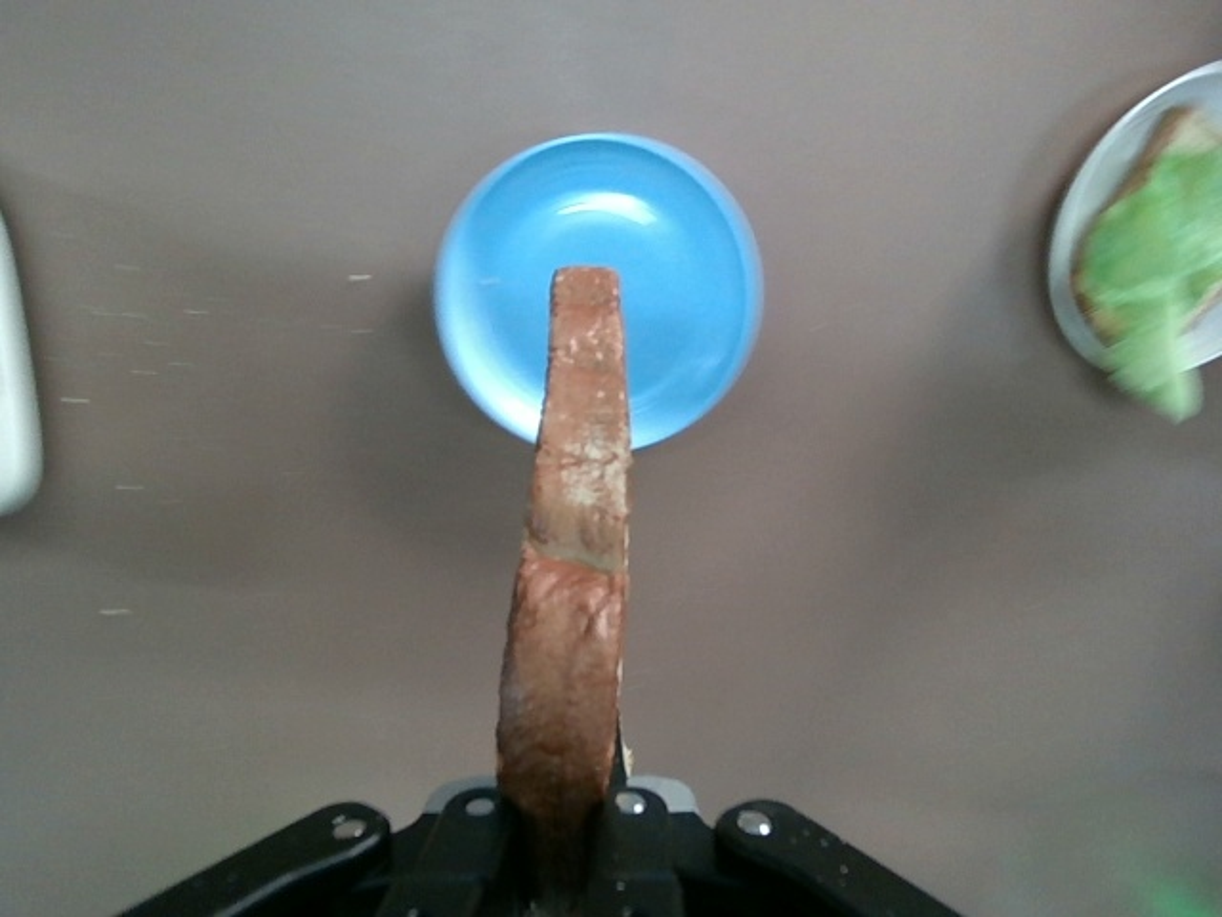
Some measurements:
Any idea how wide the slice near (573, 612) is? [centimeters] 1.6 cm
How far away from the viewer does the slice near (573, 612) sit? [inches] 4.2 in
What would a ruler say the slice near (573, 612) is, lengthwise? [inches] 4.6 in
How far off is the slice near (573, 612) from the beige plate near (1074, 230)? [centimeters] 53.0 cm
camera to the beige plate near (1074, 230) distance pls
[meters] 0.495 m
